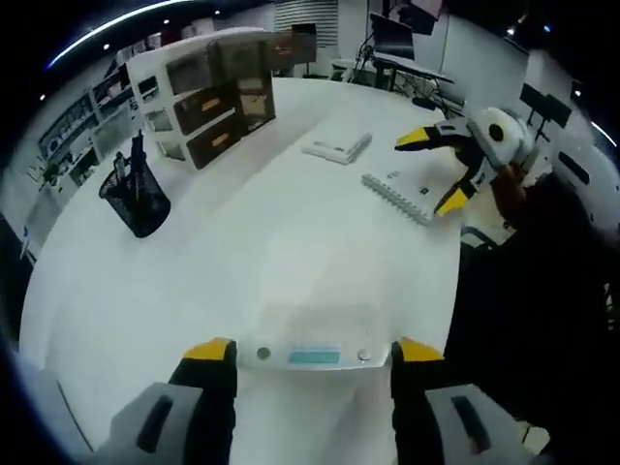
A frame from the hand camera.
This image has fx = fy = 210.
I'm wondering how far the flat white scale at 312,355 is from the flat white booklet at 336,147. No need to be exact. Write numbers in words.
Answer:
thirty centimetres
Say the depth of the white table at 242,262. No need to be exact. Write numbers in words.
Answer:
twenty-one centimetres
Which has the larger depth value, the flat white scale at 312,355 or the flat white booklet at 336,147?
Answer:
the flat white booklet
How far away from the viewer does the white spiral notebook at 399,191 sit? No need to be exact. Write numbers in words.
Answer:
twenty-five centimetres
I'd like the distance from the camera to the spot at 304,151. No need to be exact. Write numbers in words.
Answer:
thirty-two centimetres
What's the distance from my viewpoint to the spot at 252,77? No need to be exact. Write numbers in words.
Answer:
twenty-seven centimetres
